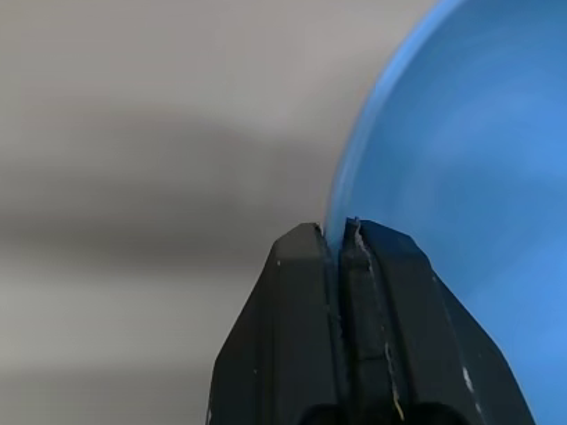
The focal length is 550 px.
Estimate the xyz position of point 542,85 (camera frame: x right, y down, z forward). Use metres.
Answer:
(0.060, -0.029, 0.124)

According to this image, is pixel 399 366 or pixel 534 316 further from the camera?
pixel 534 316

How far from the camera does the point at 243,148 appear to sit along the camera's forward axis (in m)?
0.154

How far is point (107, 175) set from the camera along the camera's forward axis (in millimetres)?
132

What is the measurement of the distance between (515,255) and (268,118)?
7.7 centimetres

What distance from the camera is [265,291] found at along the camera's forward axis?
0.237 ft

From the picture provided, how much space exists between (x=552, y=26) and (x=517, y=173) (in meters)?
0.034

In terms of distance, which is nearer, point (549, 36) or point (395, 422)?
point (395, 422)

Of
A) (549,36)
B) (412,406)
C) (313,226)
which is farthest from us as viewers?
(549,36)

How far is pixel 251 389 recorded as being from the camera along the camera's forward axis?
2.44 inches

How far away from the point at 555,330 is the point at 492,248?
0.030 metres

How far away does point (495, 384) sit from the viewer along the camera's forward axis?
0.063m

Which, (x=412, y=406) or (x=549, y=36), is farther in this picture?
(x=549, y=36)

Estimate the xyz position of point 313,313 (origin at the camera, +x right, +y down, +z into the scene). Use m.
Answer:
(0.004, 0.012, 0.067)

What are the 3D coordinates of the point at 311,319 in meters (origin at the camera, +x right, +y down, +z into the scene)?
(0.003, 0.013, 0.067)

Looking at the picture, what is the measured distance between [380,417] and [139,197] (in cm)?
9.0

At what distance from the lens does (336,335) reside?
6.7 cm

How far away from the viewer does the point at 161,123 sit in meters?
0.142

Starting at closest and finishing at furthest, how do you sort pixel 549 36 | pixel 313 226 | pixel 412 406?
1. pixel 412 406
2. pixel 313 226
3. pixel 549 36

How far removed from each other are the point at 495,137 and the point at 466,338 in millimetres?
72

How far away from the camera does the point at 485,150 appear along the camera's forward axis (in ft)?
0.413

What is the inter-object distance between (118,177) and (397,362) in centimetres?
9.1

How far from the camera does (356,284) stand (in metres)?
0.074
